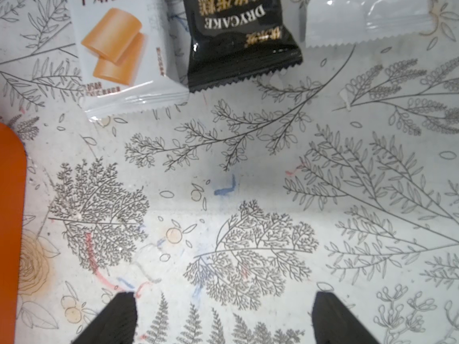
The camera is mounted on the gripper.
You're trying to reach the white packet @ (x=368, y=2). Move left or right?
a. left b. right
b
Is my end effector aligned on the black packet @ (x=234, y=52) inside 5 centimeters?
a. No b. Yes
a
Determine the axial distance between the fingertips and the black packet @ (x=234, y=52).
a. 7 centimeters b. 3 centimeters c. 5 centimeters
a
